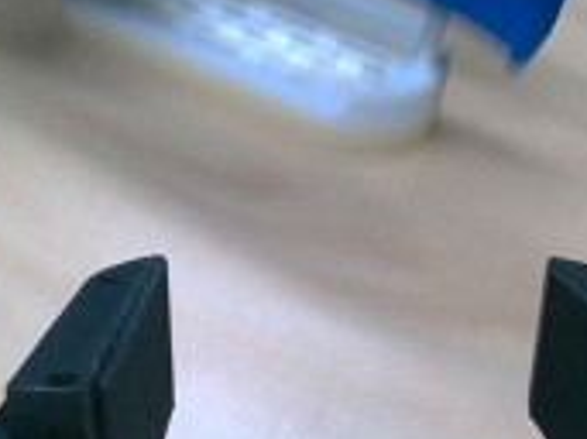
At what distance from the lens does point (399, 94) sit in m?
0.250

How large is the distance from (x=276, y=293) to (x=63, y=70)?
13.3 cm

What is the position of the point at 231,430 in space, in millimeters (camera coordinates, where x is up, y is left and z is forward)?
(-52, 15, 179)

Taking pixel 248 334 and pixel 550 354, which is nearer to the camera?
pixel 550 354

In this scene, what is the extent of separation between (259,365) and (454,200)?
9.6 centimetres

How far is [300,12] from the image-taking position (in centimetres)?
30.4

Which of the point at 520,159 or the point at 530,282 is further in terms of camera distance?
the point at 520,159

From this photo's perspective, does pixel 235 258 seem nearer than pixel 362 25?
Yes

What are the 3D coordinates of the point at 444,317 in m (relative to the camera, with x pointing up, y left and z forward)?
(-0.028, -0.043, 0.212)

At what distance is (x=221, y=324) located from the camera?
7.97 inches

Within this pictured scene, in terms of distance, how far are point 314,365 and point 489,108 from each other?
146 millimetres

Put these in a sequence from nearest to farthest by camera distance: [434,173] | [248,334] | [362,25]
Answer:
[248,334], [434,173], [362,25]

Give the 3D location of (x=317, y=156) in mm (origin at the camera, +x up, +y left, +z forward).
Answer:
(21, -8, 262)

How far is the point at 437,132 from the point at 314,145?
0.159ft

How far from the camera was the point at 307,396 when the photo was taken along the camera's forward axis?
0.188 m

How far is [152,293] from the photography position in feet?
0.310

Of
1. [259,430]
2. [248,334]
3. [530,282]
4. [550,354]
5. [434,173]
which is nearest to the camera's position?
[550,354]

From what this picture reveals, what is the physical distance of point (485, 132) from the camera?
28.2cm

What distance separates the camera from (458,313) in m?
0.214

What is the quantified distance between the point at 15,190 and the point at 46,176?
1.1 cm

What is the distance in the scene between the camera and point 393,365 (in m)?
0.198

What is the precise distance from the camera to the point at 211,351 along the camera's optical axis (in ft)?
0.641
